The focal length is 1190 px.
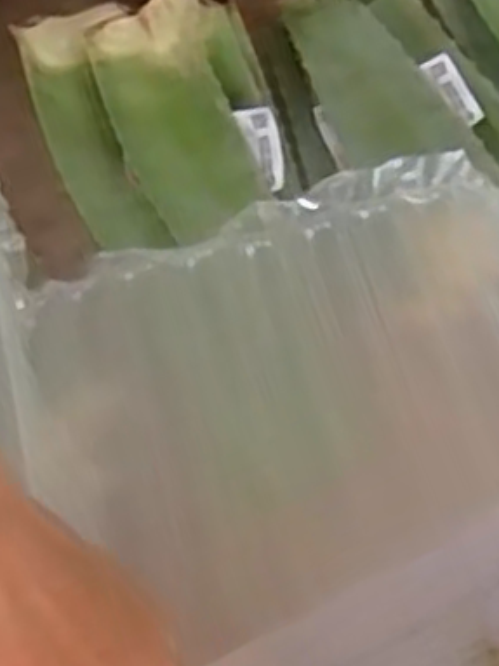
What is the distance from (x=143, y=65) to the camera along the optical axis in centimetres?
95.0

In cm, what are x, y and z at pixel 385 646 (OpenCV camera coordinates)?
(4.2, 9.5, 38.3)

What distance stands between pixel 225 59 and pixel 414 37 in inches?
7.37

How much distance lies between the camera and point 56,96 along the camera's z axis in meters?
0.945

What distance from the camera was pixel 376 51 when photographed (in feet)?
3.389

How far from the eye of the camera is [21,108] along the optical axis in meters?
1.057

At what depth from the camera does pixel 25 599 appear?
25.4 cm

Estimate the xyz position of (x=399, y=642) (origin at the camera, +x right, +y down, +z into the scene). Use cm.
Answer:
(4.7, 9.5, 38.4)

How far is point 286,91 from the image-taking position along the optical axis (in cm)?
105.6

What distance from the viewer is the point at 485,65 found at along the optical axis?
3.437 feet

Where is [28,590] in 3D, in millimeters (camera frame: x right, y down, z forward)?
(-45, 52, 256)

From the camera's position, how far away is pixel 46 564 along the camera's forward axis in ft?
0.875

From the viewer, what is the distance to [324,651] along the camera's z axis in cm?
38.1
